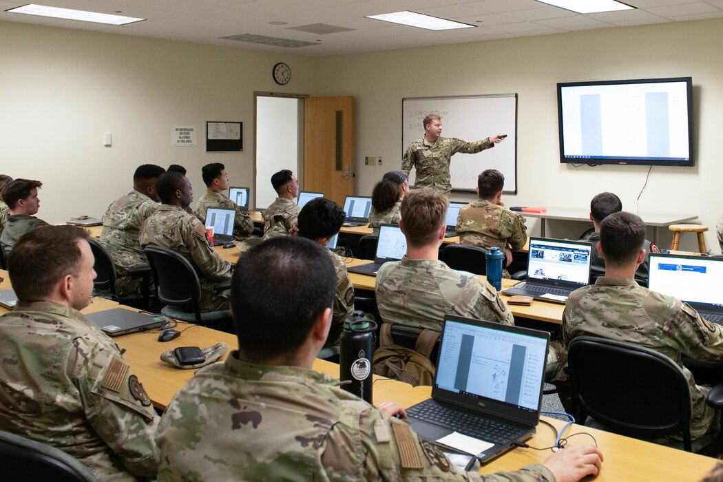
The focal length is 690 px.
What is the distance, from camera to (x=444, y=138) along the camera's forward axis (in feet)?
26.5

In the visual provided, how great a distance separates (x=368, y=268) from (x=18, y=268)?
2860mm

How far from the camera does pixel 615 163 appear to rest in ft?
25.0

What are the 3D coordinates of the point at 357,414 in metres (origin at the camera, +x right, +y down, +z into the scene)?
(-0.01, 0.31, 1.23)

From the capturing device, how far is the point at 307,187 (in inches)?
423

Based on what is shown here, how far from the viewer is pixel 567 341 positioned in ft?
9.28

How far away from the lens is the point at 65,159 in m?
7.97

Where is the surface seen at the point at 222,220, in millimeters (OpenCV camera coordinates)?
(-1233, -180, 6125)

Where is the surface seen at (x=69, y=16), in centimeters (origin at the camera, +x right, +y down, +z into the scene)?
(-303, -234, 720)

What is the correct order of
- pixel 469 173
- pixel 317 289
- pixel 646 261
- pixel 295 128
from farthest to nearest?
1. pixel 295 128
2. pixel 469 173
3. pixel 646 261
4. pixel 317 289

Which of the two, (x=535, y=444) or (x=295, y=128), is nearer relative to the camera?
(x=535, y=444)

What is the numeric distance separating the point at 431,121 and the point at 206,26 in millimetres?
2716

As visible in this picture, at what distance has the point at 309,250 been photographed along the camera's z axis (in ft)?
4.42

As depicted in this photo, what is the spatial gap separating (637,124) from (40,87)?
6540mm

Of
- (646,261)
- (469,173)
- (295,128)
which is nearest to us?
(646,261)

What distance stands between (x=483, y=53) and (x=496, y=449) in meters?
7.53

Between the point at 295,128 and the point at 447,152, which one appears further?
the point at 295,128

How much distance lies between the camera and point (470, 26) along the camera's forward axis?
24.7 feet

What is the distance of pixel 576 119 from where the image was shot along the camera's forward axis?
25.7ft

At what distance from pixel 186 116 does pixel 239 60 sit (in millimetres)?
1145

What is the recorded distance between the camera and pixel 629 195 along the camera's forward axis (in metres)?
7.62

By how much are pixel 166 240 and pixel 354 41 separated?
5338 mm

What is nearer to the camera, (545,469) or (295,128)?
(545,469)
